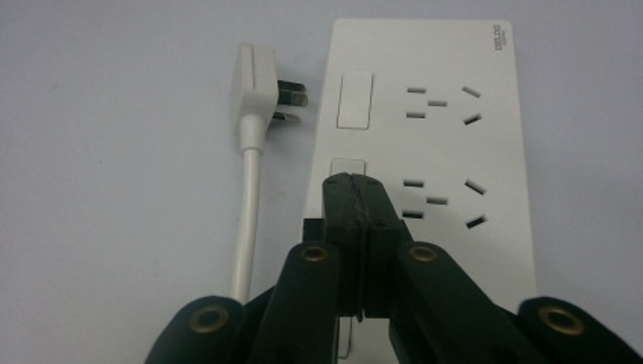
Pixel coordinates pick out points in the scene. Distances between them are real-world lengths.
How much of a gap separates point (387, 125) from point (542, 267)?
0.287 feet

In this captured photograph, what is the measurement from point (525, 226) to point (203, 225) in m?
0.14

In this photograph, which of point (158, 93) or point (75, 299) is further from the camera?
point (158, 93)

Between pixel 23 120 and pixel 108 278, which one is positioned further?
pixel 23 120

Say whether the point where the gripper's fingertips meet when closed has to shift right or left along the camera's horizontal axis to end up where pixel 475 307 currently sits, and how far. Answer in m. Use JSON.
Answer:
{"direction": "right", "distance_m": 0.017}

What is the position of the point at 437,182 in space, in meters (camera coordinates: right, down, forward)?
(0.045, 0.000, 0.128)

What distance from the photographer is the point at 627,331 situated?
12.5 centimetres

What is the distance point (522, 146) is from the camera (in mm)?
130

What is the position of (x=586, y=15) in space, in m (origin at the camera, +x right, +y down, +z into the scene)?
(0.143, -0.089, 0.176)

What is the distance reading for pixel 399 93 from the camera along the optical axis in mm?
144

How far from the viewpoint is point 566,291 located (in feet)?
0.43

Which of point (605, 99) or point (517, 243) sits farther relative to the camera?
point (605, 99)

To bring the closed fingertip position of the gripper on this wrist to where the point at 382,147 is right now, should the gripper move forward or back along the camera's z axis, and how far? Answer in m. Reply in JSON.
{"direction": "forward", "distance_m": 0.024}

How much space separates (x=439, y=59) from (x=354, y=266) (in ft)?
0.37

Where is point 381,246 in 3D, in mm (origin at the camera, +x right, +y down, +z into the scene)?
(14, 15, 74)

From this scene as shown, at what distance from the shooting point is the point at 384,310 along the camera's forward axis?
7.7cm

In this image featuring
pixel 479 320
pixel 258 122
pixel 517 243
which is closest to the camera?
pixel 479 320

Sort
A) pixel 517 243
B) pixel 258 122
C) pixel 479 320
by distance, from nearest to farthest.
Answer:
pixel 479 320, pixel 517 243, pixel 258 122

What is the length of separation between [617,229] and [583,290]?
0.102 feet

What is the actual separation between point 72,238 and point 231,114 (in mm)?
103

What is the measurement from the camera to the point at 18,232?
0.17m

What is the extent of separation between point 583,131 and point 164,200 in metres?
0.21

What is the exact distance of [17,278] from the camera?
0.16m

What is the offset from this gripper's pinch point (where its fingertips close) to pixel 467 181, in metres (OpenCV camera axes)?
(0.048, -0.007, 0.016)

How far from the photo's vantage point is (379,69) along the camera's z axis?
0.492 ft

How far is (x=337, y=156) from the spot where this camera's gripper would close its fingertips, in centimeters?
3.0

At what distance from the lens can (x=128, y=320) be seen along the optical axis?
0.15m
